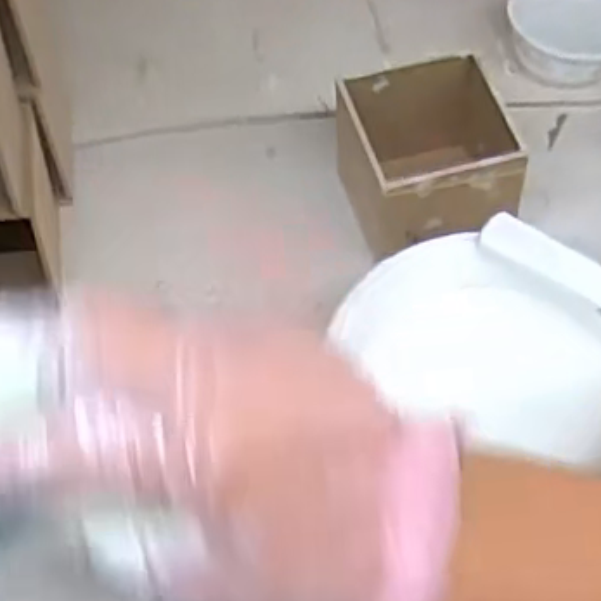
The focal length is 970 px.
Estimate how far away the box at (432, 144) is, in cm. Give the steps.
Edge pixels: (341, 182), (515, 130)
True size: about 14.0 cm
Size in pixels = sqrt((515 - 341)^2 + (182 - 130)^2) = 182 px
Distance = focal length * true size / size in pixels = 970 * 14.0 / 182 = 74.6 cm
